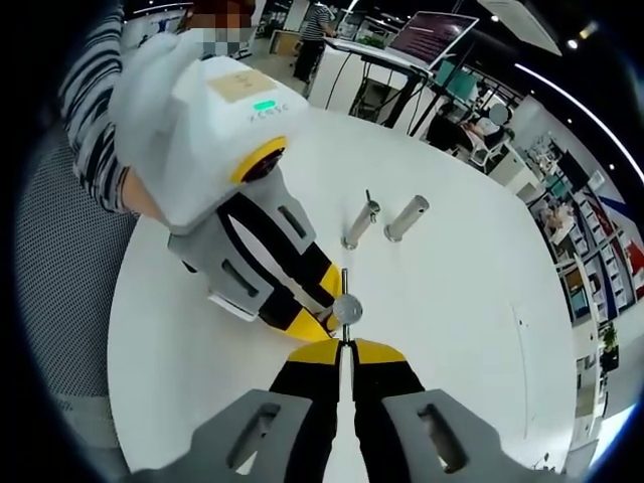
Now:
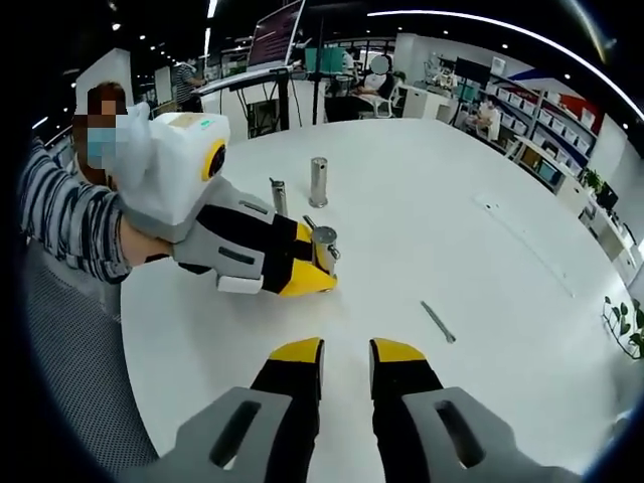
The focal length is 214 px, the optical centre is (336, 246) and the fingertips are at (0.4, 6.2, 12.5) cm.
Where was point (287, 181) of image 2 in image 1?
[380, 205]
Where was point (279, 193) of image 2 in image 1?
[371, 217]
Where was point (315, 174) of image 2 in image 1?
[409, 210]
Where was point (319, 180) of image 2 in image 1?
[409, 217]
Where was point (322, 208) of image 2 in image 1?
[392, 243]
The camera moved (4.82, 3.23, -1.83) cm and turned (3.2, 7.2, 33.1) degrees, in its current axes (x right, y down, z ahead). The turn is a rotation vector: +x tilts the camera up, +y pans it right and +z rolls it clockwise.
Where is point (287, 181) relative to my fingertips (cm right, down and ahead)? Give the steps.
Same point in image 1: (380, 205)
Lens distortion: too large to triangulate
Depth by eye ≈ 32.2 cm
Right of the camera ≈ -7.8 cm
Down from the camera ≈ -10.3 cm
Offset = (right, down, depth) - fingertips = (-7.8, -10.3, 32.2) - (0.4, 6.2, 12.5) = (-8.2, -16.5, 19.7) cm
Between the fingers? no
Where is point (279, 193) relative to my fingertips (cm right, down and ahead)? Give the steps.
Same point in image 1: (371, 217)
Lens distortion: too large to triangulate
Depth by eye ≈ 20.6 cm
Right of the camera ≈ -5.8 cm
Down from the camera ≈ -5.3 cm
Offset = (right, down, depth) - fingertips = (-5.8, -5.3, 20.6) - (0.4, 6.2, 12.5) = (-6.2, -11.5, 8.1) cm
Between the fingers? no
